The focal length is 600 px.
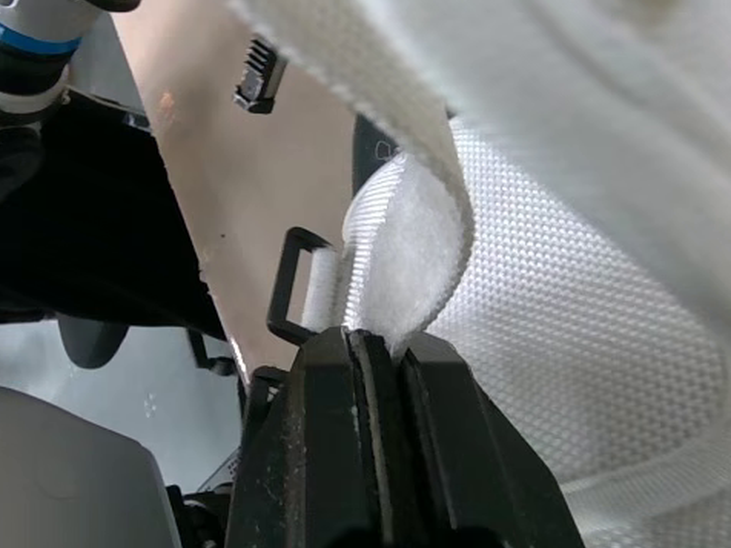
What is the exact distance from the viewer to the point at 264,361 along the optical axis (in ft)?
0.796

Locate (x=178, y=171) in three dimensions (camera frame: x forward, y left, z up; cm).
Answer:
(31.7, 10.0, 5.5)

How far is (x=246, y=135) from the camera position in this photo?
0.894ft

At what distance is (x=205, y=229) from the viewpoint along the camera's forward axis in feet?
0.952

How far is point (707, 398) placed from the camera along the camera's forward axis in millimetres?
90

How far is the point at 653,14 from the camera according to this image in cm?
11.4

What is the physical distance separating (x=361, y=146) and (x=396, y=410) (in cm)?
14.0

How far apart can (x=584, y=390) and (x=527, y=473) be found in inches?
1.63

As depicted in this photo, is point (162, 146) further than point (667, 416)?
Yes

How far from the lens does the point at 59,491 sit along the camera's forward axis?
0.820 ft

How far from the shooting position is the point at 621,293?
0.102m

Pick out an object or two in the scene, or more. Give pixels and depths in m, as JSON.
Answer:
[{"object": "white woven strap", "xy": [423, 254], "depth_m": 0.080}]

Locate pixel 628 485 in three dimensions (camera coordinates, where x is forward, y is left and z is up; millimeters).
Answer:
(95, -40, -33)

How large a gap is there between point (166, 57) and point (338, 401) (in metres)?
0.331

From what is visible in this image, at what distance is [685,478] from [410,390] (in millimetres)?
49

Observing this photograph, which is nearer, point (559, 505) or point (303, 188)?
point (559, 505)

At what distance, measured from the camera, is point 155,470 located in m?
0.293

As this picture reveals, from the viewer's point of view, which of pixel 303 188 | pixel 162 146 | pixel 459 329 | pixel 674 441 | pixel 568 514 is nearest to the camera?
pixel 568 514
